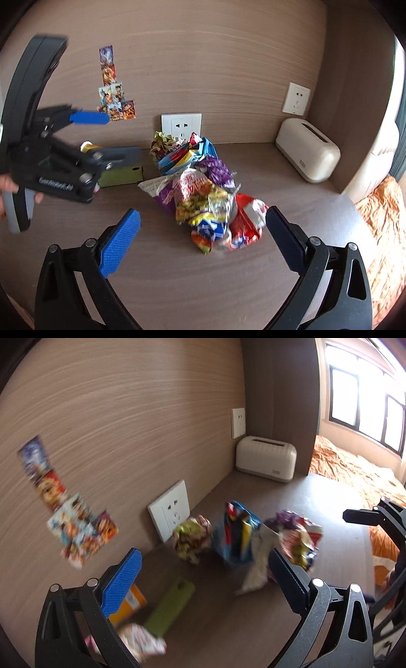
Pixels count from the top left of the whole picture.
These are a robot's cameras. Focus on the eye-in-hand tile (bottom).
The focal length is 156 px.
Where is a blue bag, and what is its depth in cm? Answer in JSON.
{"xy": [237, 533], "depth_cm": 18.4}
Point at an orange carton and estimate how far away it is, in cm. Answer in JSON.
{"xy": [129, 602], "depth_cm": 15.8}
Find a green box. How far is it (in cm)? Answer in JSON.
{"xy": [170, 607], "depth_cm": 16.7}
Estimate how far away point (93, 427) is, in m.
0.118
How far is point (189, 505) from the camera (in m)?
0.323
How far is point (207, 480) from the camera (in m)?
0.352
